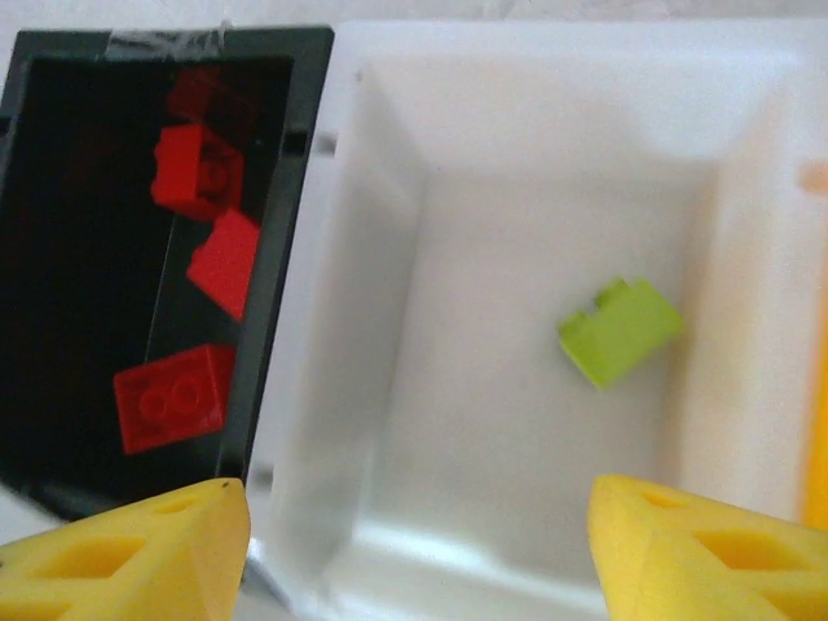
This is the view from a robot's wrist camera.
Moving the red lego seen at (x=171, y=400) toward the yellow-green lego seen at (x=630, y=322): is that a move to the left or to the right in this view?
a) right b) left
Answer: a
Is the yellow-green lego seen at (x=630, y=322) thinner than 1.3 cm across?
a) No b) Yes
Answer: a
